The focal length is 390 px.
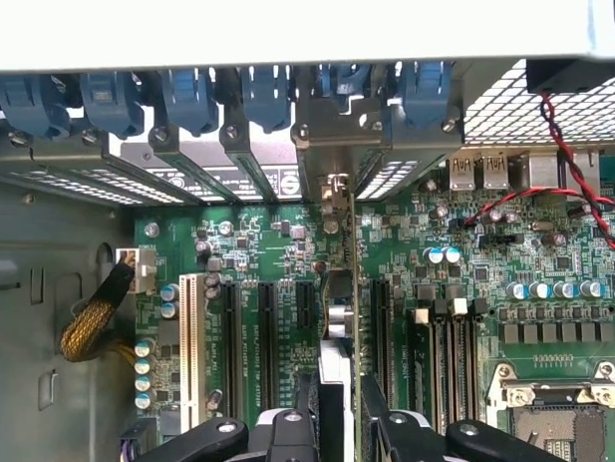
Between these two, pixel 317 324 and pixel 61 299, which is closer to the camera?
pixel 61 299

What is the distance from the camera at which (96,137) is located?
11.0cm

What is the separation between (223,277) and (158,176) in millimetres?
84

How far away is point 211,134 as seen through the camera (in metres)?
0.112

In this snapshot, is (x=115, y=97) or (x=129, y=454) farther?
(x=129, y=454)

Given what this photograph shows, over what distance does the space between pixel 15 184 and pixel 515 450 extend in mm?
172

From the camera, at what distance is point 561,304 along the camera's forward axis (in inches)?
8.50

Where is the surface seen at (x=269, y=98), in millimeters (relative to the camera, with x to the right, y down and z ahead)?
(-10, -33, 99)

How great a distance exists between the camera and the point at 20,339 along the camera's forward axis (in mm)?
142

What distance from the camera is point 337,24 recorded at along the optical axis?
0.070 m

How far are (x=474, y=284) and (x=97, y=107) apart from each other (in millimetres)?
198

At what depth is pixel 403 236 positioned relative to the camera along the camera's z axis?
0.220 metres

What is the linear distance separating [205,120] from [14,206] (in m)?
0.091

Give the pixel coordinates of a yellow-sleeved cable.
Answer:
(88, 328)

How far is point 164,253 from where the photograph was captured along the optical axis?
21.9cm

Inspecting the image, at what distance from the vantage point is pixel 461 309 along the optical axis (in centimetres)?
19.8

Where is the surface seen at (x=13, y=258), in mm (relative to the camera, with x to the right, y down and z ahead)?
(-107, 10, 140)

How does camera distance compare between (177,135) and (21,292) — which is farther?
(21,292)
